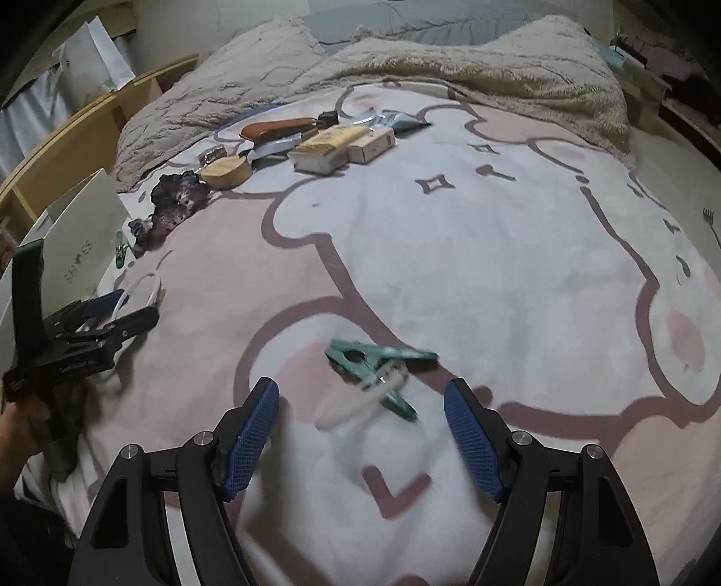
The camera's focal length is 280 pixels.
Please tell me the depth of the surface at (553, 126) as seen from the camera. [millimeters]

254 millimeters

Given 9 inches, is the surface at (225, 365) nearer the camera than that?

yes

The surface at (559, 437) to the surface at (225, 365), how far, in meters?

0.172 meters

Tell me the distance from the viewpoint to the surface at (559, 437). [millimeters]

89 millimeters

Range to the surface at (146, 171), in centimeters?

41.6 centimeters

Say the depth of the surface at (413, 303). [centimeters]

14.5 centimeters

